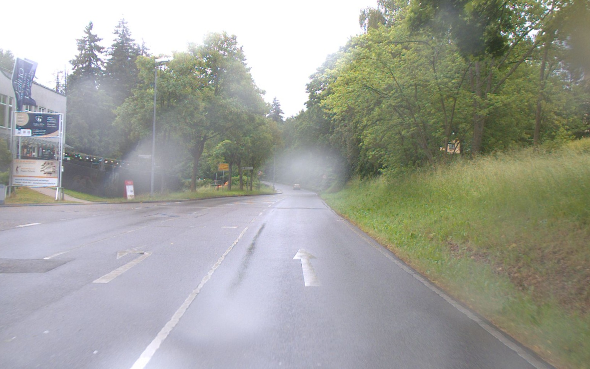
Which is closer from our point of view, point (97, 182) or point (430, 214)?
point (430, 214)

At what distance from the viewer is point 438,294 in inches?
324

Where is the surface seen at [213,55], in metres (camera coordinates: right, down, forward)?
(-6.69, -10.08, 50.68)

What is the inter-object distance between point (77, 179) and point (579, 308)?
130 feet

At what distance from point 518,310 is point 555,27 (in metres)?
11.9

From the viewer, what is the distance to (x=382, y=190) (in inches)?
1532

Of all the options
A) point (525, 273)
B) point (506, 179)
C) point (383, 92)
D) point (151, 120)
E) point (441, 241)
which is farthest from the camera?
point (151, 120)

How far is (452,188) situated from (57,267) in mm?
14615

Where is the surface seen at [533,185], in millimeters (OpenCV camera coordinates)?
(5748, 23, 14858)

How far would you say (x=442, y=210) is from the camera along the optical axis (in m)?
20.3

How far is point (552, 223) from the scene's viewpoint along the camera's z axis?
42.7ft

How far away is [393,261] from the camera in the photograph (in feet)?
37.7

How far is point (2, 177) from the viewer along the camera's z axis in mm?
38596

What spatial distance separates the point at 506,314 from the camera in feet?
22.8

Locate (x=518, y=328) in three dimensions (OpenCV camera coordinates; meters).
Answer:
(2.31, 1.41, 6.38)

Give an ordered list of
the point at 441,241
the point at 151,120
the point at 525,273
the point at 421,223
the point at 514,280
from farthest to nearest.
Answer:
1. the point at 151,120
2. the point at 421,223
3. the point at 441,241
4. the point at 525,273
5. the point at 514,280

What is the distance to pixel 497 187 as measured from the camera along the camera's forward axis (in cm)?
1747

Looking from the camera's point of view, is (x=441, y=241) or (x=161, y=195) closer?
(x=441, y=241)

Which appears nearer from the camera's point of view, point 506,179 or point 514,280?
point 514,280

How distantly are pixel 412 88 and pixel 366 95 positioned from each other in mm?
3554

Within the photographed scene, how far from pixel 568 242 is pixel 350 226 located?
8575 millimetres

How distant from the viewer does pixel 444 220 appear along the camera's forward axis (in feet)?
60.1

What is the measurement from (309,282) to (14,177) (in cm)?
3188
